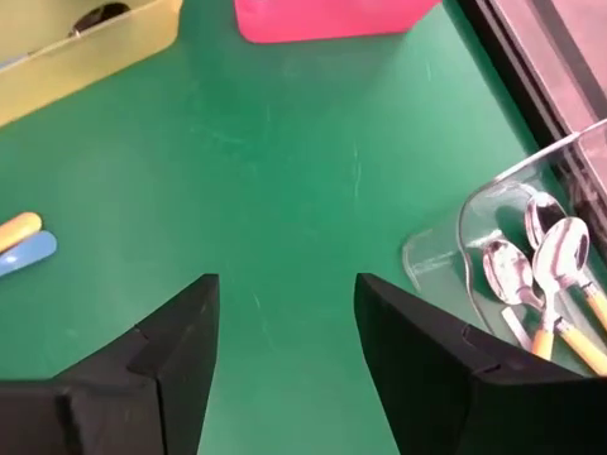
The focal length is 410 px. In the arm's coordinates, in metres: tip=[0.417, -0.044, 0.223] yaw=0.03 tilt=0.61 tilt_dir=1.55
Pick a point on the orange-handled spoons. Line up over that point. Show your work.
Orange-handled spoons: pixel (548, 322)
Where the gripper would land: (261, 317)
Error right in the picture ≈ 0.232 m
Error up in the picture ≈ -0.003 m
Picture right, in the arm's axes = (cos(yaw), sin(yaw)) = (cos(0.03), sin(0.03)) = (1.000, 0.030)
Picture up, in the arm's axes = (-sin(yaw), cos(yaw)) = (-0.030, 1.000)
Move = error right * picture right + error up * picture up = 0.232 * (1.000, 0.030) + (-0.003) * (-0.030, 1.000) = (0.232, 0.004) m
Goal = tip + move = (0.417, -0.044) + (0.232, 0.004) = (0.649, -0.040) m
Length of the move = sqrt(0.232^2 + 0.004^2) = 0.232 m
Already lined up (within 0.02 m)? 0.232 >= 0.02, so no
